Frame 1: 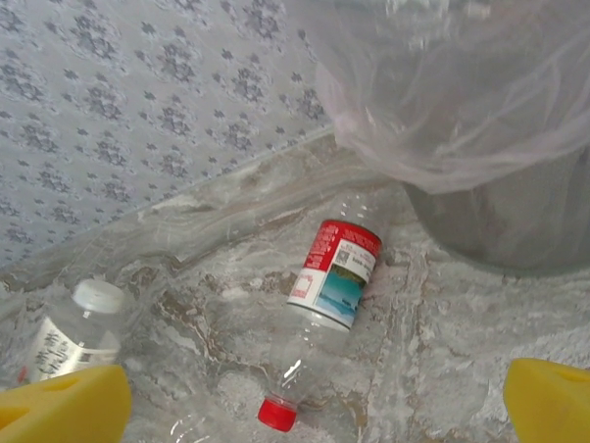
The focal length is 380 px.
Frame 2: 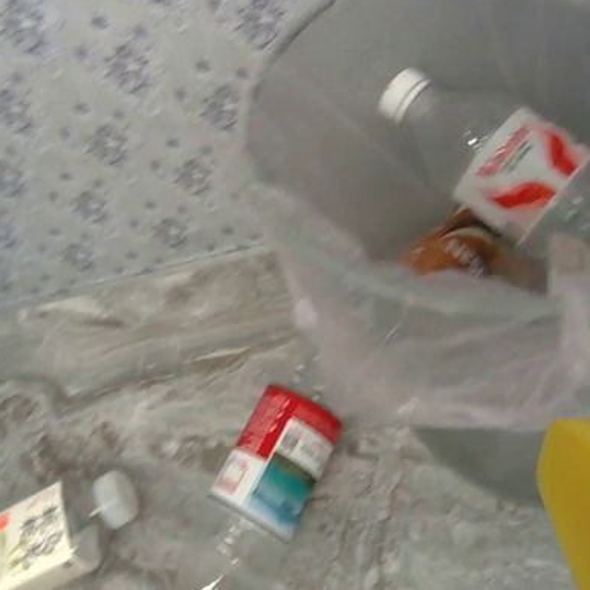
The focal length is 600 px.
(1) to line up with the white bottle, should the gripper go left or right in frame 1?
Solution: Left.
